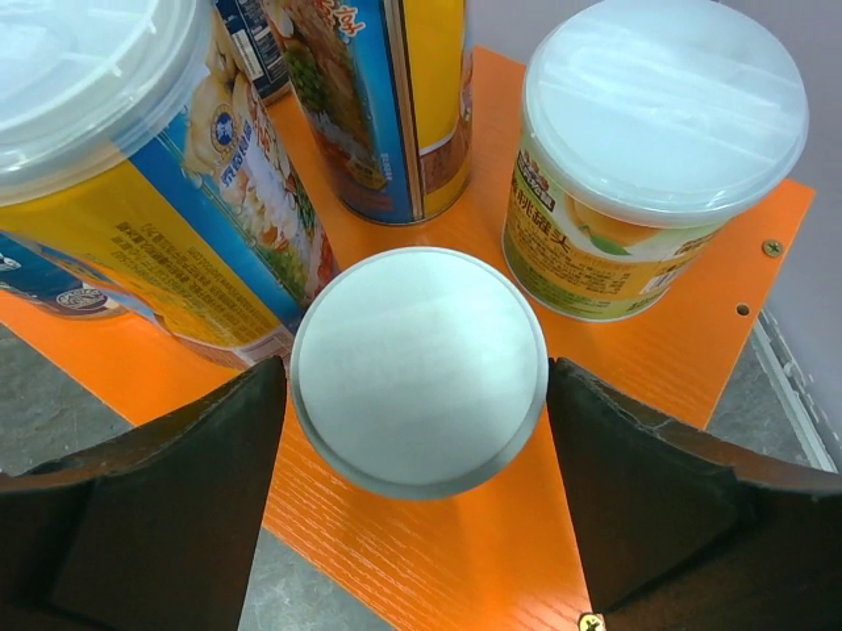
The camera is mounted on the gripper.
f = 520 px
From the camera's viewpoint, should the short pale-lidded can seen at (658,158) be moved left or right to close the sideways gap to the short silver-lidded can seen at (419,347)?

Left

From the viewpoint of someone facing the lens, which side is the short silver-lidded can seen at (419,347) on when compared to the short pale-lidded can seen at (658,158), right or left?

Right

